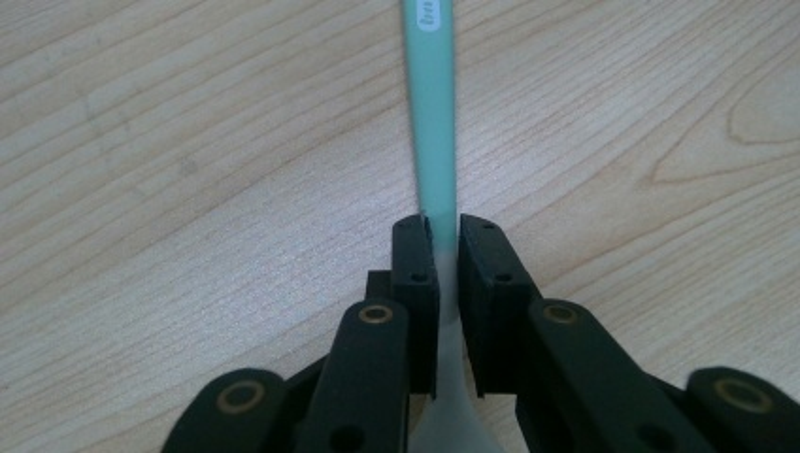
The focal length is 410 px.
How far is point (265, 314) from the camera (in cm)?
11.2
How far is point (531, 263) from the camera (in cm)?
11.3
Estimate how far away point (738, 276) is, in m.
0.111
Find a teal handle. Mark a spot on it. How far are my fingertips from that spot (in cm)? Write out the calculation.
Where the fingertips would meet: at (435, 253), depth ≈ 11.4 cm
Teal handle: at (436, 127), depth ≈ 10.9 cm
Forward = object depth − fingertip depth = 10.9 − 11.4 = -0.5 cm
Right of the fingertips ≈ 0.0 cm
Down from the fingertips ≈ -3.4 cm
Total distance = √(forward² + right² + down²) = √((-0.5)² + 0.0² + (-3.4)²) = 3.4 cm
